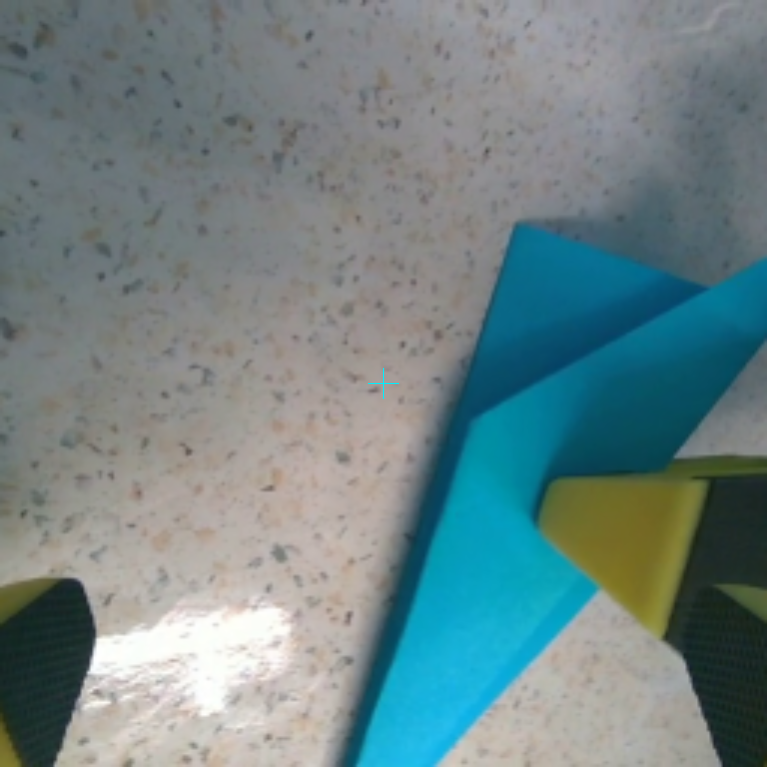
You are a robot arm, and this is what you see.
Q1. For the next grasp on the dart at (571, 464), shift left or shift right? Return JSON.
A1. {"result": "right"}

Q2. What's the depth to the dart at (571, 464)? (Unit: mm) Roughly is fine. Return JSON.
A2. {"result_mm": 168}

